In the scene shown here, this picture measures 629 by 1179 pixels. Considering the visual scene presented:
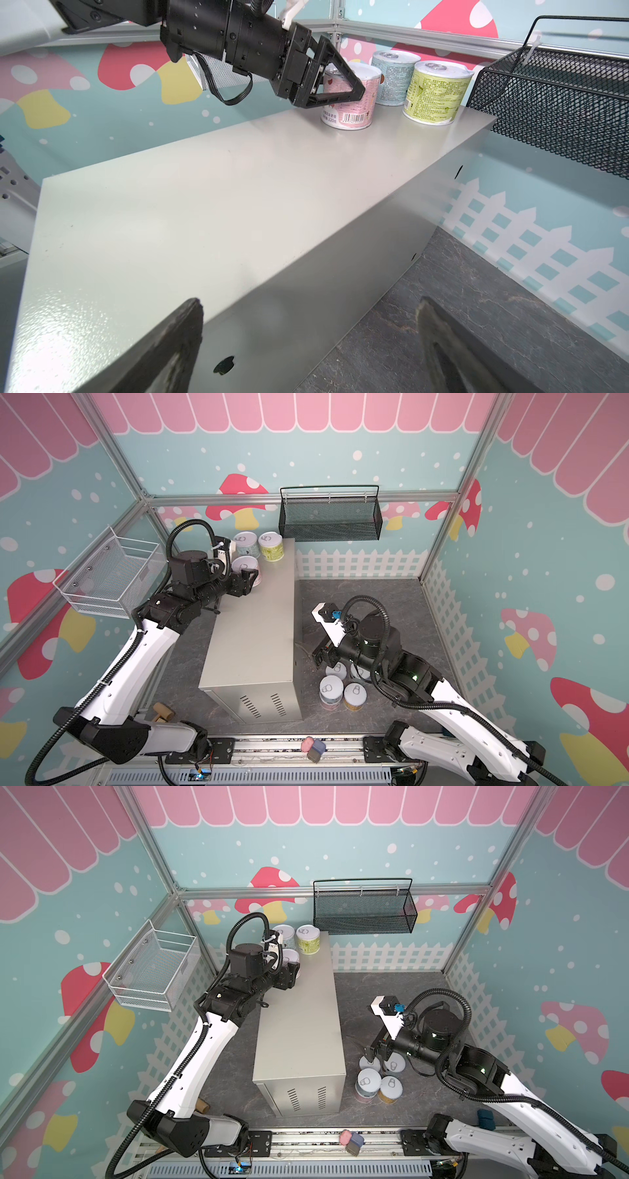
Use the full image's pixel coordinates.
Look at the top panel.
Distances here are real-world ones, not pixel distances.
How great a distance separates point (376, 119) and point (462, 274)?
0.451 m

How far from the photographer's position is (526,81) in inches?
12.03

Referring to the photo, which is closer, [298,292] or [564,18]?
[298,292]

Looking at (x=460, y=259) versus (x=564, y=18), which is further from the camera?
(x=460, y=259)

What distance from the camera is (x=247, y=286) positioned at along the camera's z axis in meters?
0.136

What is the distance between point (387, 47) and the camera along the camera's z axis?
649 millimetres

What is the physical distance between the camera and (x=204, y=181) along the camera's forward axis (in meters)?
0.208

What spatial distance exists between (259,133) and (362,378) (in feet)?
1.378

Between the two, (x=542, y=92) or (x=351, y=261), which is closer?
(x=351, y=261)

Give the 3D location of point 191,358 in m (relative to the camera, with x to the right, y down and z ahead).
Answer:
(-0.045, 0.062, 0.085)

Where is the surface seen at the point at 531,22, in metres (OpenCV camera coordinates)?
(0.415, -0.286, 0.408)

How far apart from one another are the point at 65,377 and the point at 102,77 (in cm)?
61.3

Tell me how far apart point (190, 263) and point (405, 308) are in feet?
1.553

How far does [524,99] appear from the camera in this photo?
315mm

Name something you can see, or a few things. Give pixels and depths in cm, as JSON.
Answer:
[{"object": "pink can", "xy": [354, 108], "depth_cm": 28.2}]

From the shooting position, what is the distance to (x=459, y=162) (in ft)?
1.066

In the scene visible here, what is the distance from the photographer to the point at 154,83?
1.807 feet

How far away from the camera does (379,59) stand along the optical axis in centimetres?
34.3
